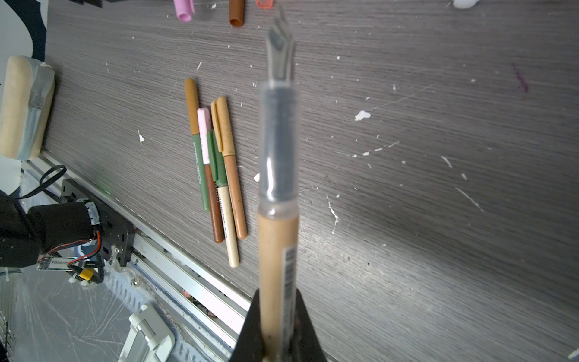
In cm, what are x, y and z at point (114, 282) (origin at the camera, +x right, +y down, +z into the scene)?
(-25.1, 14.3, 31.1)

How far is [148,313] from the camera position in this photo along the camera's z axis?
0.848 ft

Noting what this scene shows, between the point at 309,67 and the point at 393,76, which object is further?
the point at 309,67

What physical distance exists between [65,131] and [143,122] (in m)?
0.226

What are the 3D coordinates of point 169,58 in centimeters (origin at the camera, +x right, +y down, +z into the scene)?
(-13.1, -14.2, 24.6)

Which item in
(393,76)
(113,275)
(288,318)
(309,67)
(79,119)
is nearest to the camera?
(288,318)

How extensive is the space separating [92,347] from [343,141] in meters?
0.512

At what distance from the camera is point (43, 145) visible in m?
0.410

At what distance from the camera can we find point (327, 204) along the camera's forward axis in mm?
175

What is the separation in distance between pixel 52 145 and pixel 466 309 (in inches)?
25.20

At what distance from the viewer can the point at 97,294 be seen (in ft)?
1.097

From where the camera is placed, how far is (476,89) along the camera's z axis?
0.430ft

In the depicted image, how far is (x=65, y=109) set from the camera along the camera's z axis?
14.38 inches

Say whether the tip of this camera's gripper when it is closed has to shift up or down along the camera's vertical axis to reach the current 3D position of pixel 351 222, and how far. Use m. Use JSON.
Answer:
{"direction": "up", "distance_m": 0.020}

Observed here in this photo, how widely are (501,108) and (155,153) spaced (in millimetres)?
331

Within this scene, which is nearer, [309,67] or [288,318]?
[288,318]

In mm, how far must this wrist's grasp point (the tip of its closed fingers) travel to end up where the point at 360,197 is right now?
105

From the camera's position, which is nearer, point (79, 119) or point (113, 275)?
point (113, 275)

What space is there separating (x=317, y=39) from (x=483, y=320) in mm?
228

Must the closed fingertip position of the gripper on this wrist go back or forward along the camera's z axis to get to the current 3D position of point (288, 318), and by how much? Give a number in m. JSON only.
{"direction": "back", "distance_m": 0.024}

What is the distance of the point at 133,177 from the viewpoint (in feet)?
0.947

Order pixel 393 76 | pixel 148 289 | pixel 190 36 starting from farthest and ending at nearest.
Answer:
pixel 148 289
pixel 190 36
pixel 393 76

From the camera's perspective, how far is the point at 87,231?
0.980 feet

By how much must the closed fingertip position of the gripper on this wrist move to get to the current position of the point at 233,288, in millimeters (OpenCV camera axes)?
(-47, 59, 129)

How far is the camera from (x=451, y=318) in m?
0.142

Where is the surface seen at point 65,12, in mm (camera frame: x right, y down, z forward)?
(-363, -274, 347)

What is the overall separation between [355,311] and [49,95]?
22.75 inches
